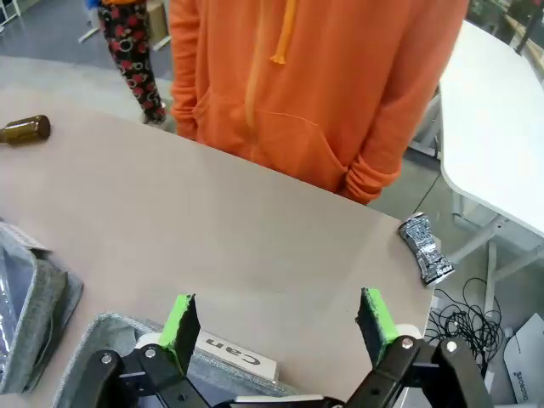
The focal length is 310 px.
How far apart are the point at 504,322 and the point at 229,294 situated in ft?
5.348

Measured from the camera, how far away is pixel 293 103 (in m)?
0.453

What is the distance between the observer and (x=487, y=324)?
123.0 centimetres

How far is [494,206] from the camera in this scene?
20.74 inches

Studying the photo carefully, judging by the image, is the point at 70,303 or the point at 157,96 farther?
the point at 157,96

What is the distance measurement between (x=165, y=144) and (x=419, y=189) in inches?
61.64

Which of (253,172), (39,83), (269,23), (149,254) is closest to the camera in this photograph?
(269,23)

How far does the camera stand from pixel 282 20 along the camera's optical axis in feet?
1.138

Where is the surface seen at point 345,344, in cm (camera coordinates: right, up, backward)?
(10.0, -18.3, -38.2)

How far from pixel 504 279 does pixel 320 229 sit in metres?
1.586

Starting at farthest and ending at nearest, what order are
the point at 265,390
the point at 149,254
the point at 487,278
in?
1. the point at 487,278
2. the point at 149,254
3. the point at 265,390

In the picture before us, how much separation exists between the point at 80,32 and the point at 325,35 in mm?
2812

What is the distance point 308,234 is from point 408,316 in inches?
7.81

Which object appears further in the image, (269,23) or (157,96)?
(157,96)

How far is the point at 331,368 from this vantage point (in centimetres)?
36.5

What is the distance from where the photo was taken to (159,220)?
1.483 feet

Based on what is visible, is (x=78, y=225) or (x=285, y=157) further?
(x=285, y=157)

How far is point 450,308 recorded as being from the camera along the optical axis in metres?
1.278

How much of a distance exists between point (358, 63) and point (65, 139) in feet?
1.860

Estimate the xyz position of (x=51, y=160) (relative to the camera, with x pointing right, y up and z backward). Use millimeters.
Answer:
(-441, 100, -494)

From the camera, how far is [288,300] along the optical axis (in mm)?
409

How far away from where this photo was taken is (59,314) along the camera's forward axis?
0.355m

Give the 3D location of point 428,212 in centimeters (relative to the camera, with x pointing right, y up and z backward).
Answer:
(88.1, -1.4, -156.9)
